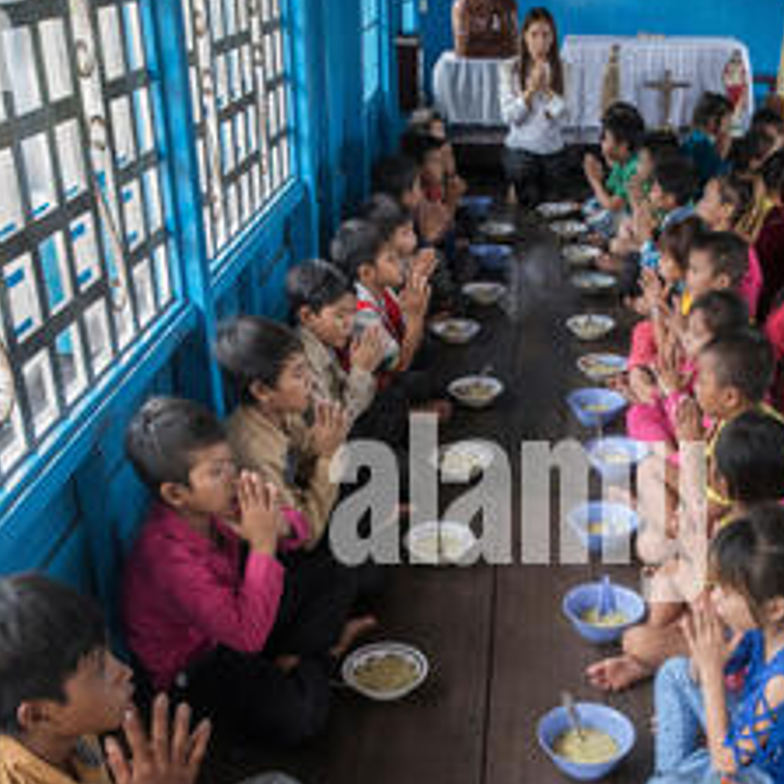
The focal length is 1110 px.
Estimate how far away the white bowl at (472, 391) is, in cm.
455.9
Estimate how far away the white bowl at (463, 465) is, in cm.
397.9
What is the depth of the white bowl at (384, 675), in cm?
290.6
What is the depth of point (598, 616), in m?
3.096
